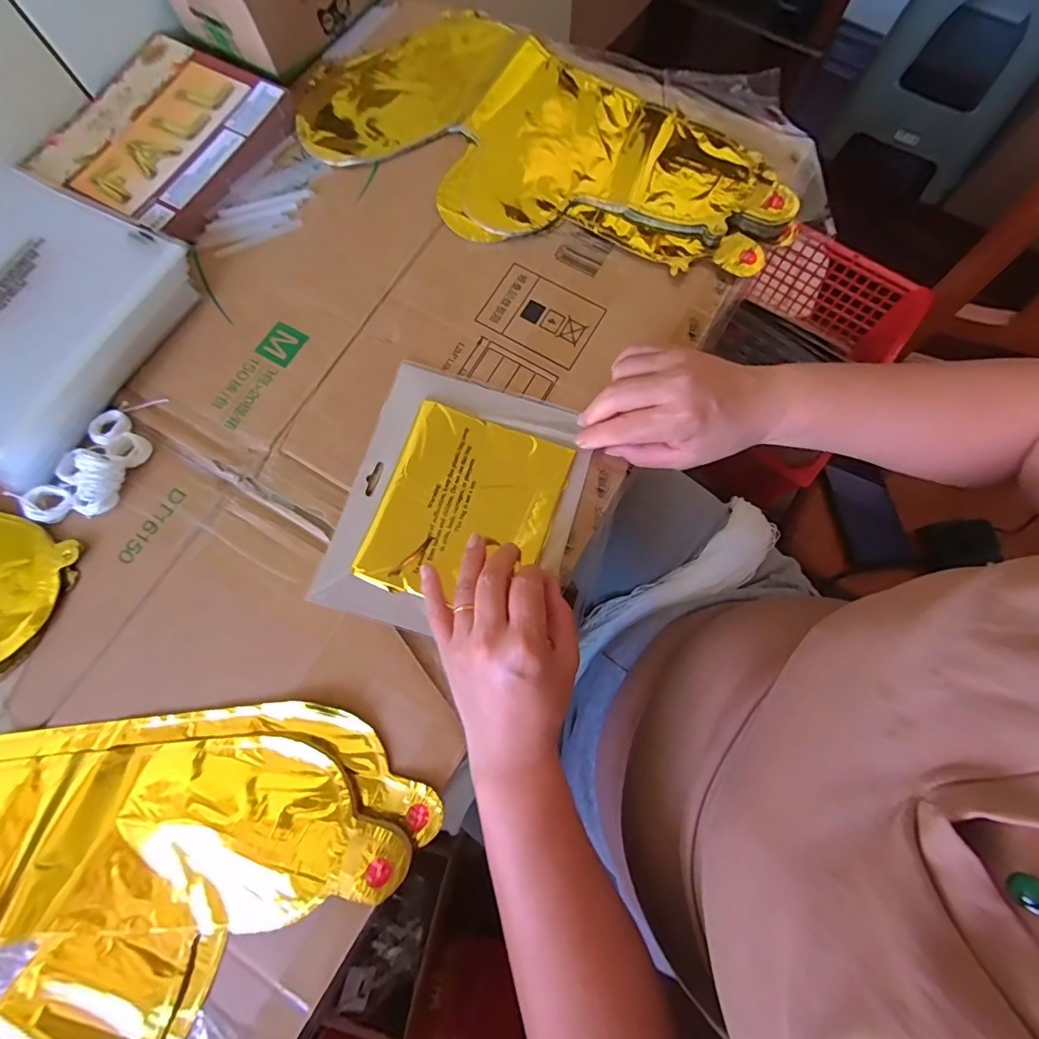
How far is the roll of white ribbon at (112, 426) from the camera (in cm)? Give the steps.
Edge pixels: (89, 439), (126, 415)
True size: about 3.5 cm
Size in the image = sqrt((126 - 89)^2 + (439 - 415)^2) = 44 px
Focal length: about 480 px
Distance from the camera = focal length * true size / size in the image = 480 * 3.5 / 44 = 38.2 cm
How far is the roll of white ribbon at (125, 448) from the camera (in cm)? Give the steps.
Edge pixels: (111, 440), (148, 460)
True size: about 3.2 cm
Size in the image = sqrt((148 - 111)^2 + (460 - 440)^2) = 42 px
Distance from the camera = focal length * true size / size in the image = 480 * 3.2 / 42 = 36.6 cm
